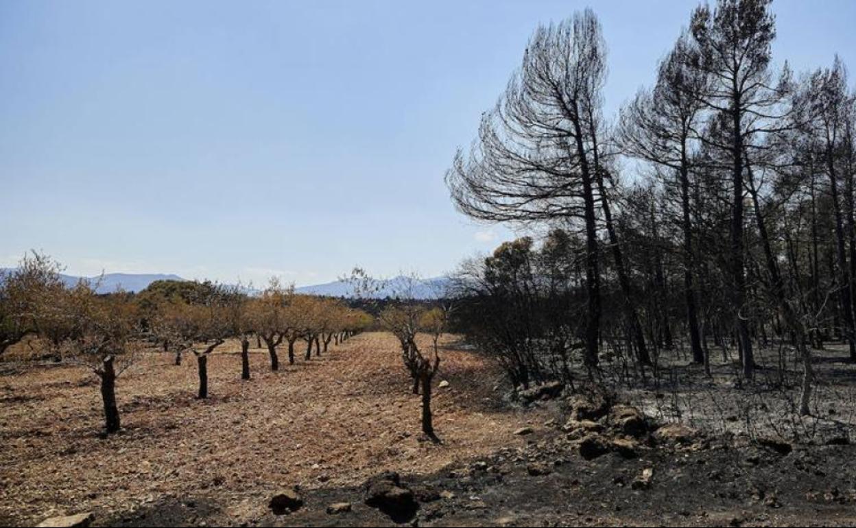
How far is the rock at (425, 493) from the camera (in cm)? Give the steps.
Opposite edges: (414, 494), (440, 493)
True size ≈ 30.3 cm
Size in pixels = √((440 − 414)² + (494 − 493)²) = 26 px
Focal length ≈ 530 px
Depth = focal length × true size / size in pixels = 530 × 30.3 / 26 = 617.7 cm
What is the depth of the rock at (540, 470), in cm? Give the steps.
Opposite edges: (526, 469), (552, 469)
True size ≈ 34.8 cm
Size in pixels = 552 − 526 = 26 px
Depth = focal length × true size / size in pixels = 530 × 34.8 / 26 = 709.4 cm
